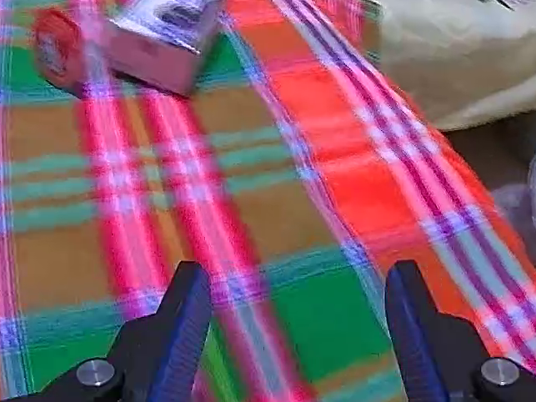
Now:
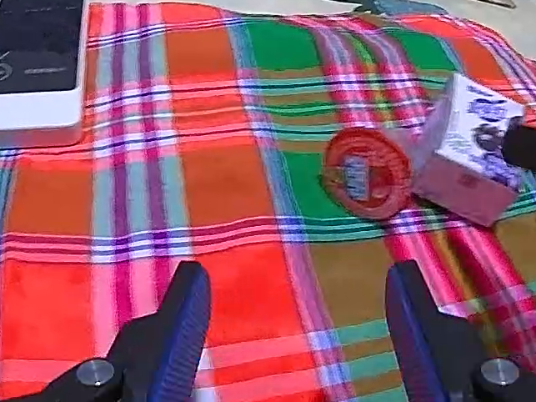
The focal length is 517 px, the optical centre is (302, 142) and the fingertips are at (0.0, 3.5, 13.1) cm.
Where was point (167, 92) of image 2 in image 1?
out of view
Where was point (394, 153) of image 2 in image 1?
[72, 27]
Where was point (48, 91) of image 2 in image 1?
out of view
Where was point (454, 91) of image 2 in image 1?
out of view
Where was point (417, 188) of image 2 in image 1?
[112, 62]
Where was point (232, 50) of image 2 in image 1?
out of view
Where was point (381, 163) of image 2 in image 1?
[65, 37]
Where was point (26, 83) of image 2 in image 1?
out of view
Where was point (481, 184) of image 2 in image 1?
[162, 51]
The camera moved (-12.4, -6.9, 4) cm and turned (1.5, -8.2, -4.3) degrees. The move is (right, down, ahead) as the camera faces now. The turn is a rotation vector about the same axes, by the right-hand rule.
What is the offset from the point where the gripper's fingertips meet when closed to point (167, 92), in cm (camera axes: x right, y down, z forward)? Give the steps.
Same point in image 1: out of view, so can't triangulate
Depth ≈ 27.8 cm
Right of the camera ≈ -7.5 cm
Down from the camera ≈ -2.7 cm
From the fingertips = (right, down, depth) - fingertips = (-7.5, -2.7, 27.8) - (0.0, 3.5, 13.1) = (-7.5, -6.2, 14.7) cm
If I closed now, would that point be between the fingertips? no
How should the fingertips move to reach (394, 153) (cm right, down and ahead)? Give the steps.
Same point in image 1: (72, 27)
Lens distortion: too large to triangulate
Depth ≈ 22.8 cm
Right of the camera = (x - centre x) * depth / focal length = (394 - 302) * 22.8 / 517 = 4.1 cm
Down from the camera = (y - centre y) * depth / focal length = (153 - 142) * 22.8 / 517 = 0.5 cm
From the fingertips = (right, down, depth) - fingertips = (4.1, 0.5, 22.8) - (0.0, 3.5, 13.1) = (4.1, -3.0, 9.7) cm
If I closed now, would that point be between the fingertips? no
